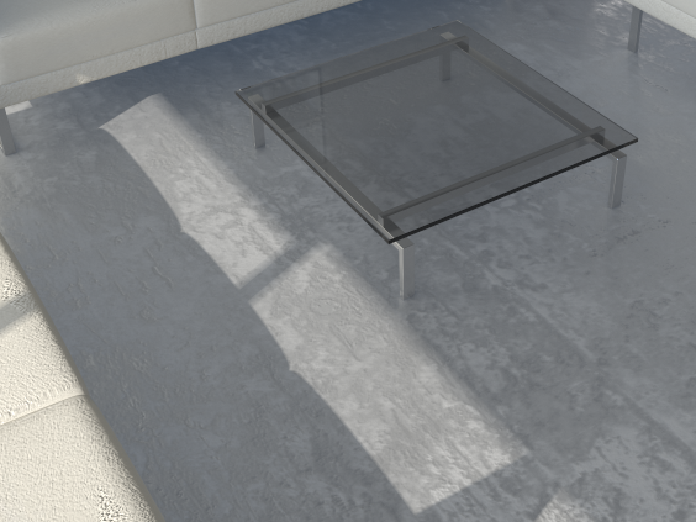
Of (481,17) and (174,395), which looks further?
(481,17)

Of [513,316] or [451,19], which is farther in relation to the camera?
[451,19]

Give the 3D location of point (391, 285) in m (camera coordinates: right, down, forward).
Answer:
(0.10, 0.06, 2.57)

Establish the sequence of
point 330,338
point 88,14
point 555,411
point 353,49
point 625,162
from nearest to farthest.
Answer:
point 555,411
point 330,338
point 625,162
point 88,14
point 353,49

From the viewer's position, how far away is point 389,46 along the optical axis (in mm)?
3077

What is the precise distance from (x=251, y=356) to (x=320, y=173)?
48 centimetres

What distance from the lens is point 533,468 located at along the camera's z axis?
7.03ft

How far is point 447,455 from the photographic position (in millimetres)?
2175

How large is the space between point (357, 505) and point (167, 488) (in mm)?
369

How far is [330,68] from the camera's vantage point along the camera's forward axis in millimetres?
2992

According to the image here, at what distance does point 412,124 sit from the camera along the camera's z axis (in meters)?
2.76

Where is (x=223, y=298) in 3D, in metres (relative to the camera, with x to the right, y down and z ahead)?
(-0.29, 0.08, 2.56)

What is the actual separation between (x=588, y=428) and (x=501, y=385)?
0.20 metres

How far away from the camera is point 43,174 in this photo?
2984mm

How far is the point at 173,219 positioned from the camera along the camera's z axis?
2807 millimetres

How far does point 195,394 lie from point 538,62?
1.63m

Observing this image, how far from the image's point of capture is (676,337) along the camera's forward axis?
2400 millimetres

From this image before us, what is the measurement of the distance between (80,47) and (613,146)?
1.44m

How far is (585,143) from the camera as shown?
2.66m

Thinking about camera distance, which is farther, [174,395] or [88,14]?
[88,14]

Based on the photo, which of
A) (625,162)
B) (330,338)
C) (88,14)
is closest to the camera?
(330,338)

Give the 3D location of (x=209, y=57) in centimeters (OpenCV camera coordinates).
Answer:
(-44, -65, 346)

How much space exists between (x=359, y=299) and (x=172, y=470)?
61cm
